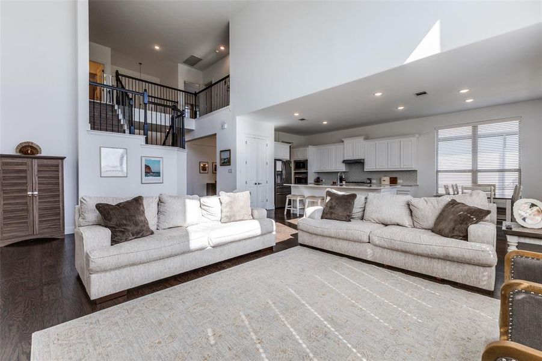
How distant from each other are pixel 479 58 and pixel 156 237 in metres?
4.98

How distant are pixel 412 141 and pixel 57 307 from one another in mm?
8099

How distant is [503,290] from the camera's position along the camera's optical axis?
1130 millimetres

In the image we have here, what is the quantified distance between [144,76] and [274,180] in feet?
24.8

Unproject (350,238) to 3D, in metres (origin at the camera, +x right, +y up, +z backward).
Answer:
(1.05, -0.77, -3.26)

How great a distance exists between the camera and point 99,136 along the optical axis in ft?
16.4

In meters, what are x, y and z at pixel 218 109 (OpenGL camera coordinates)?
(-1.70, 2.27, -7.93)

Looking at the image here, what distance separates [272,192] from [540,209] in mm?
6341

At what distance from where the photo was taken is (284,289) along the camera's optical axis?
2.46 meters

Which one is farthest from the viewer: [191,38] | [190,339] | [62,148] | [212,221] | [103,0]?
[191,38]

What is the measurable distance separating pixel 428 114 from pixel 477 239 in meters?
5.41

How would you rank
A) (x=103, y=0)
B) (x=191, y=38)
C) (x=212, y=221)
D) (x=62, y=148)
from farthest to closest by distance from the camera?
(x=191, y=38) → (x=103, y=0) → (x=62, y=148) → (x=212, y=221)

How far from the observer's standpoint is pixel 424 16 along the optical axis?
3535 millimetres

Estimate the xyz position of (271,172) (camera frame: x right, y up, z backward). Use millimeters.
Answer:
(0, 267, -8133)

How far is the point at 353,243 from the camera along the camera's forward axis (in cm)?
326

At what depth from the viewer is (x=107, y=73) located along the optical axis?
8.57 m

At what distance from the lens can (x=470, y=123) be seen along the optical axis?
6.37 meters

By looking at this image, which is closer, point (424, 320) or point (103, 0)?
point (424, 320)

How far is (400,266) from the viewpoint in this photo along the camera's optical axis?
2.87 meters

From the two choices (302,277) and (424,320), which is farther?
(302,277)

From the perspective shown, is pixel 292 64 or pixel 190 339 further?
pixel 292 64

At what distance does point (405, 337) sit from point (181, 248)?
7.31 ft

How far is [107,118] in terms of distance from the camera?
6250 millimetres
